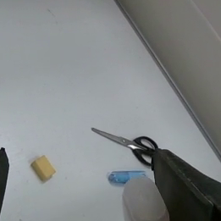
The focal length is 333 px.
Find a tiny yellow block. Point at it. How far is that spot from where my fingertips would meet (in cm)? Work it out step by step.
Where the fingertips would meet: at (80, 155), depth ≈ 14.9 cm
Tiny yellow block: at (43, 167), depth ≈ 49.1 cm
Ahead = object depth - fingertip depth = 49.1 - 14.9 = 34.2 cm
Right of the fingertips ≈ -6.7 cm
Down from the fingertips ≈ 5.5 cm
Total distance = √(ahead² + right² + down²) = √(34.2² + (-6.7)² + 5.5²) = 35.3 cm
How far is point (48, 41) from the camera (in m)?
0.656
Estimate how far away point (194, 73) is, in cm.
87.9
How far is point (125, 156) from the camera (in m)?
0.621
